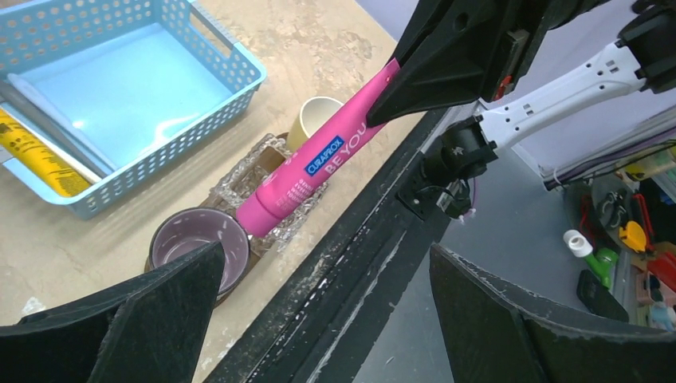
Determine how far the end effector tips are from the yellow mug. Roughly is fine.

326 mm

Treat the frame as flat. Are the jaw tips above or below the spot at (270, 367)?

above

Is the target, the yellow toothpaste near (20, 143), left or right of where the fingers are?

left

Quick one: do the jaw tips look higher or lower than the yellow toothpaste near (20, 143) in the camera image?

lower

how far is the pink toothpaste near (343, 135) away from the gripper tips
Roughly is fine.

97 mm

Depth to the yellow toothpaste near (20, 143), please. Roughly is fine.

359 mm

